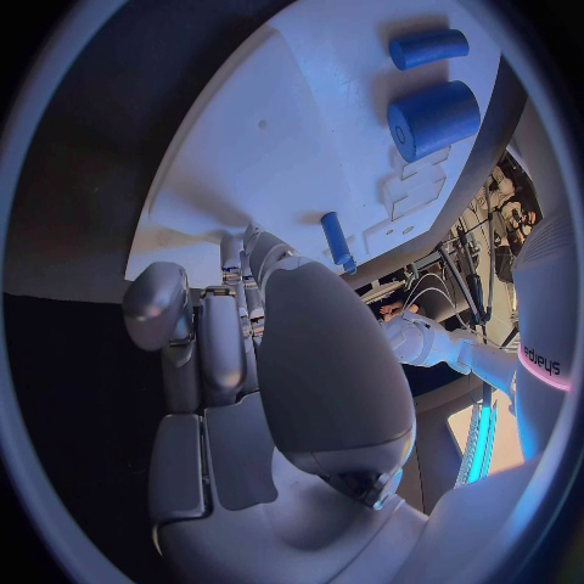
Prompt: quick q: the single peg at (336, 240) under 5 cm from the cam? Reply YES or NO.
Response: NO.

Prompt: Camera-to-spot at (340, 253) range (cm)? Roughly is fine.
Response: 13 cm.

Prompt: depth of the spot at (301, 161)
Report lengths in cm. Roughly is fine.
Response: 10 cm.

